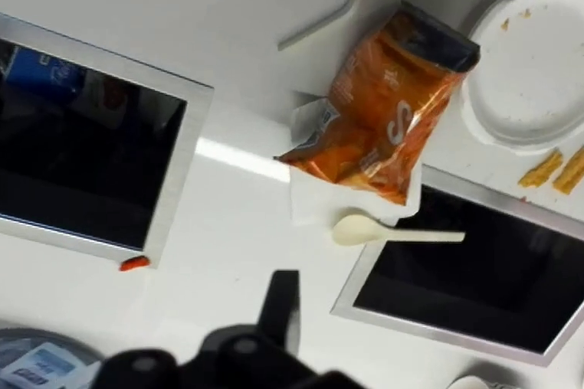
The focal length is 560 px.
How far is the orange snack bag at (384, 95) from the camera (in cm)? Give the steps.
Actual size ≈ 14.4 cm
Endpoints: (340, 183), (426, 13)
Size in pixels = √((426 − 340)² + (183 − 13)²) = 191 px
Distance from the camera = focal length × actual size ÷ size in pixels = 560 × 14.4 ÷ 191 = 42.2 cm
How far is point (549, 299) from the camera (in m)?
0.630
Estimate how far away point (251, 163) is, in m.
0.495
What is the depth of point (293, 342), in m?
0.137
